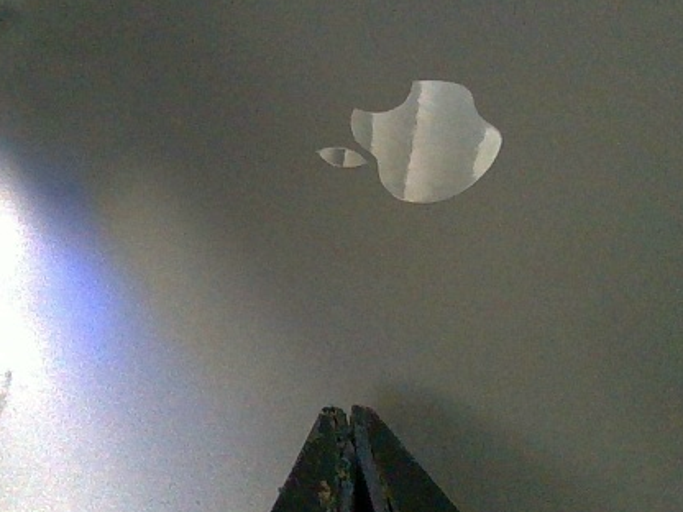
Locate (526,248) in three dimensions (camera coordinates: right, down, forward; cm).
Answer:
(3.5, -0.1, 13.0)

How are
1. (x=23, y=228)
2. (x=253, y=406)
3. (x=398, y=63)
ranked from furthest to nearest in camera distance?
(x=398, y=63), (x=23, y=228), (x=253, y=406)

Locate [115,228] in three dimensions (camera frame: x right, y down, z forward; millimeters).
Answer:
(-47, -6, 132)

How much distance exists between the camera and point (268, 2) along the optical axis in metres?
0.17

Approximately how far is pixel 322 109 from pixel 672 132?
7.4 centimetres

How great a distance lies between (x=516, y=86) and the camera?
0.15 metres

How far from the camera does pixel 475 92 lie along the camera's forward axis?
151 millimetres

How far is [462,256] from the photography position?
0.13 meters

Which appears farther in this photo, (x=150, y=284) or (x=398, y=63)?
(x=398, y=63)

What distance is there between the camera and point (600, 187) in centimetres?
13.7

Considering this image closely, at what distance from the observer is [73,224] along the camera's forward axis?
0.440ft

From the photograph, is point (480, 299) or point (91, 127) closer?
point (480, 299)

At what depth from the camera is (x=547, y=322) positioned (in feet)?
0.40

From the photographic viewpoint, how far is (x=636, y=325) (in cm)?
12.2

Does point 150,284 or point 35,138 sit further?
point 35,138

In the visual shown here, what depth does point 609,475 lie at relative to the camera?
0.11 metres

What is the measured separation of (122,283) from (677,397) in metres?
0.10

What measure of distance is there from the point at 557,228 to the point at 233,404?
7.1 cm

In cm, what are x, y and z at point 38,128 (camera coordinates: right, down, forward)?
(-7.2, -3.0, 15.0)

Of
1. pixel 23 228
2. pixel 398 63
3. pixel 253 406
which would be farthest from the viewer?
pixel 398 63

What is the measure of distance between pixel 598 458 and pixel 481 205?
5.2cm

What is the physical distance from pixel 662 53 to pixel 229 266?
0.11 metres
